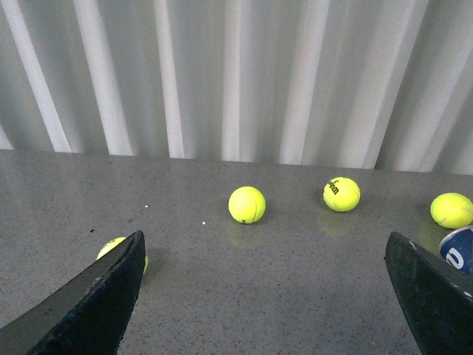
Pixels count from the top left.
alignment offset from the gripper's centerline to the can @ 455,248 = right 29.1 cm; down 20.9 cm
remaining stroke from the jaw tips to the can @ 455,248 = 22.2 cm
